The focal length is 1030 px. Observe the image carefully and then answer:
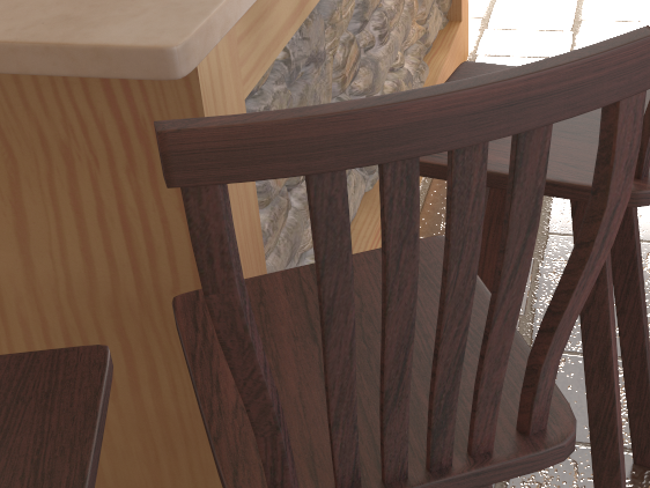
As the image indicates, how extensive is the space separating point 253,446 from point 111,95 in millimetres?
633

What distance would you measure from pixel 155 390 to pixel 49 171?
1.48 ft

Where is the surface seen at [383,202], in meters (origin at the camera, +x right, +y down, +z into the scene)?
(0.05, -0.03, 0.79)

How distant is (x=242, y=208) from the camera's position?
1673mm

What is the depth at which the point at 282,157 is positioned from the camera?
75cm

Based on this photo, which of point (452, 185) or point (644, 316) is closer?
point (452, 185)

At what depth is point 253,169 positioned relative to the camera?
0.75 m

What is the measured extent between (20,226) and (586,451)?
4.22 ft

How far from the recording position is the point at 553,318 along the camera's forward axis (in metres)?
0.99

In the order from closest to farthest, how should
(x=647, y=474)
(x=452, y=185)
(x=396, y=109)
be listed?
(x=396, y=109), (x=452, y=185), (x=647, y=474)

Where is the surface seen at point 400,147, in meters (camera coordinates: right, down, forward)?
(0.06, -0.07, 0.76)

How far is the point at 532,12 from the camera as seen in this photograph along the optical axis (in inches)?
172

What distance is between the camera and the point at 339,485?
3.44ft

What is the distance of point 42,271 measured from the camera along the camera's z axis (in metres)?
1.75

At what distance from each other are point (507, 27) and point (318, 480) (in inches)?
136

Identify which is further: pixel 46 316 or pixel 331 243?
pixel 46 316

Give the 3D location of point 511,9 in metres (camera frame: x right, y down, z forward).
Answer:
(0.81, -1.01, 4.40)

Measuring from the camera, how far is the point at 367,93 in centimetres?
267

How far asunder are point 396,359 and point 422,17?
255 cm

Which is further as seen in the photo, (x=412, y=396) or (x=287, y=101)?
(x=287, y=101)

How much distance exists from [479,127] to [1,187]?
110 centimetres

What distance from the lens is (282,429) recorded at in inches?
38.8

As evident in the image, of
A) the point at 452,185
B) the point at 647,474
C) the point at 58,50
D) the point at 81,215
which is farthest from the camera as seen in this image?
the point at 647,474
